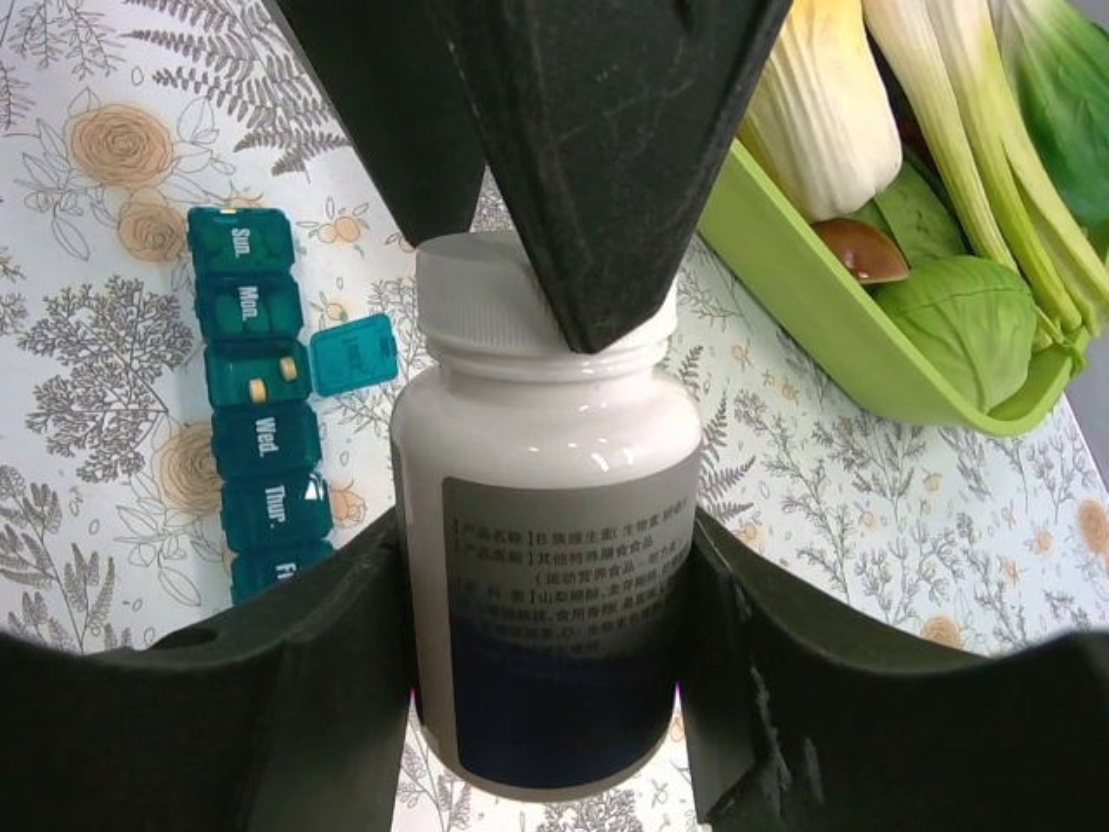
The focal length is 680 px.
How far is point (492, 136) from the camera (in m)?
0.069
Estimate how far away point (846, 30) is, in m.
0.334
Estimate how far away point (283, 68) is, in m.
0.330
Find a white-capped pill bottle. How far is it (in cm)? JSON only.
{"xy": [548, 460], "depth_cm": 9.0}
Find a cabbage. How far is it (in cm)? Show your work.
Position in the image: (964, 311)
Edges: (925, 265), (1027, 376)
Size in pixels = √((1027 - 925)² + (376 - 265)²) = 151 px
True size ≈ 8.6 cm
Depth = focal length × true size / size in pixels = 680 × 8.6 / 151 = 38.7 cm
